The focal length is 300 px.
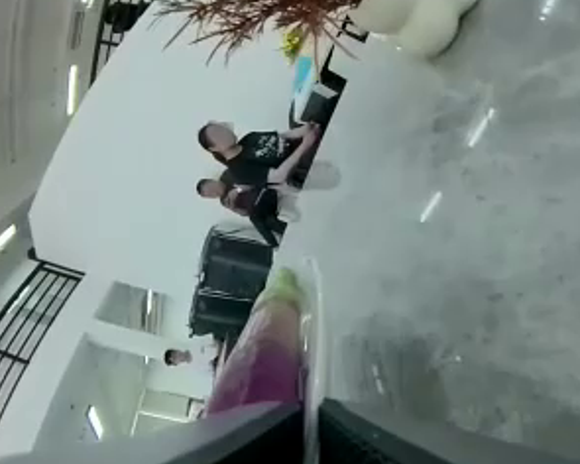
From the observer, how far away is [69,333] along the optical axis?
3444 mm

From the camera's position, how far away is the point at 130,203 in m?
3.635

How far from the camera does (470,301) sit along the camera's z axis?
5.18 inches

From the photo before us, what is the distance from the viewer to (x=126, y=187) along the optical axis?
138.55 inches

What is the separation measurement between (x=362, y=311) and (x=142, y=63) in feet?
11.613

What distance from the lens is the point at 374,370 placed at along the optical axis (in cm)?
19.3

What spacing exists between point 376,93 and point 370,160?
118 millimetres

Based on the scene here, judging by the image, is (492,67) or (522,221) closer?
(522,221)

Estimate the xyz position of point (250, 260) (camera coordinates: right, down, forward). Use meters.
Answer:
(-0.444, 0.316, 3.319)

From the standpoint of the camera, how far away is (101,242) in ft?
13.045

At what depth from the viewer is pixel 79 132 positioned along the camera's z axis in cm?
316.0

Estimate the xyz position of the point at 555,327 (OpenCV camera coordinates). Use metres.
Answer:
(0.100, 0.034, 0.084)

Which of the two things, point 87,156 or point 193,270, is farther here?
point 193,270

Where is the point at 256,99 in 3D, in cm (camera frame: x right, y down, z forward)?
(-34.9, -135.5, 295.0)

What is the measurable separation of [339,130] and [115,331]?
14.569 feet

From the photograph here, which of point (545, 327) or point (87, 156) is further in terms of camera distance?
point (87, 156)

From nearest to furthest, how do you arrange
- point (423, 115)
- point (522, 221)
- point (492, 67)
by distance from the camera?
1. point (522, 221)
2. point (492, 67)
3. point (423, 115)

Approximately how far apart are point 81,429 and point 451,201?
5901 mm

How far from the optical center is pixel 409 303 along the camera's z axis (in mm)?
180

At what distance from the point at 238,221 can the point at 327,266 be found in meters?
3.423

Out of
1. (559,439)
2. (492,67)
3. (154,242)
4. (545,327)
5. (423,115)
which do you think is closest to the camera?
(559,439)

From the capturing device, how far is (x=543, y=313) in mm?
91

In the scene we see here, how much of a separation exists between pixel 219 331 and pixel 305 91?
317.1 cm
